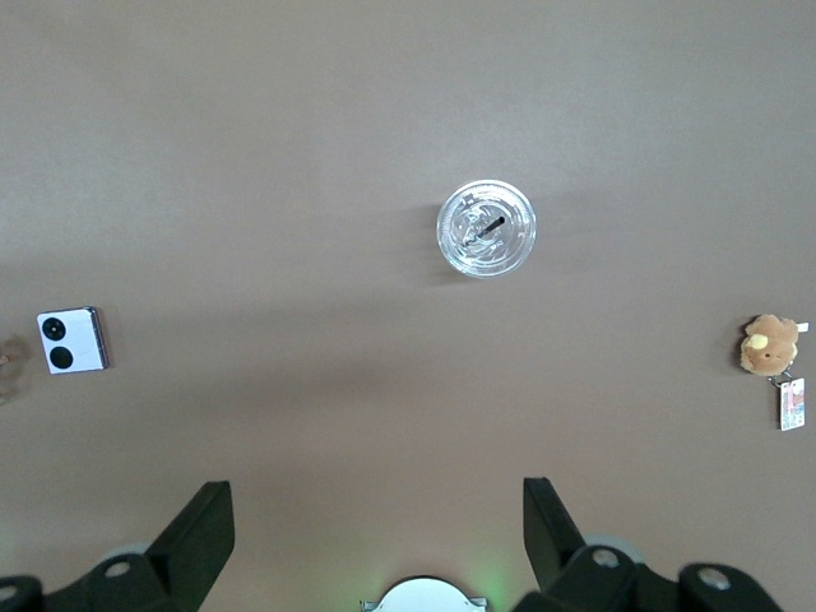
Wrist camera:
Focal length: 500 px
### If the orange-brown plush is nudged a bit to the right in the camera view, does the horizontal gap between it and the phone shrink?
no

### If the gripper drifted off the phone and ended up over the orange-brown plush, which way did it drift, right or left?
right

